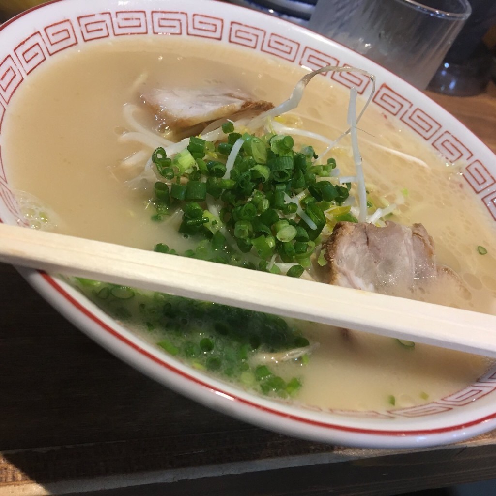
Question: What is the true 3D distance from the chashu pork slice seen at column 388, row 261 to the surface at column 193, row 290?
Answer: It's about 9.0 cm.

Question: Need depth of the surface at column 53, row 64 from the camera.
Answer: Maybe 27.1 cm.

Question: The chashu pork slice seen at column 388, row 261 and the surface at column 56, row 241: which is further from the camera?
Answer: The chashu pork slice seen at column 388, row 261 is more distant.

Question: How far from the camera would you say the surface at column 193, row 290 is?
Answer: The depth is 18.6 cm.

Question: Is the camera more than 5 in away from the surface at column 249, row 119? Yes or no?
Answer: Yes

